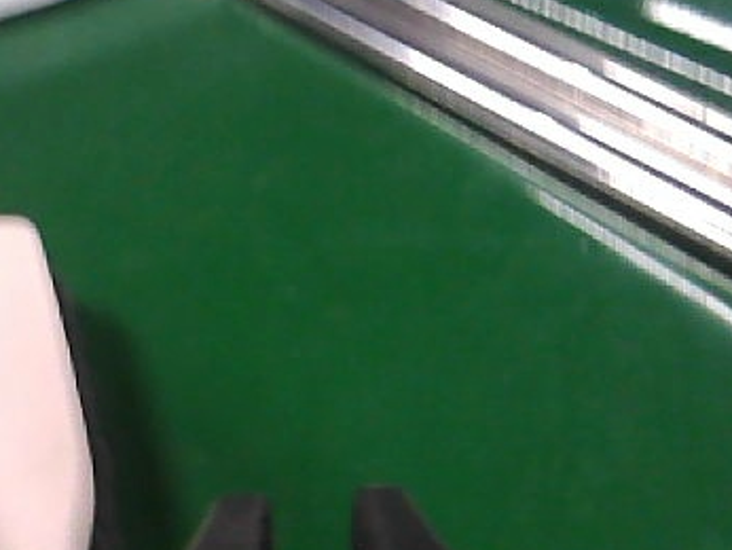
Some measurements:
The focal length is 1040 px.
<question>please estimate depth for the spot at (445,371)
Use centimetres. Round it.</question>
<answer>40 cm.</answer>
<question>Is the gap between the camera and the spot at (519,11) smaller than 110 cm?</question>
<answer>Yes.</answer>
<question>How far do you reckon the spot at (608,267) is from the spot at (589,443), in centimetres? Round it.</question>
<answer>9 cm.</answer>
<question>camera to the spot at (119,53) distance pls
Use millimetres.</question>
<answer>540 mm.</answer>
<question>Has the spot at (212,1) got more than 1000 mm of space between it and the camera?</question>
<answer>No.</answer>
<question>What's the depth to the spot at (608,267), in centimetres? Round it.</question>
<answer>43 cm.</answer>
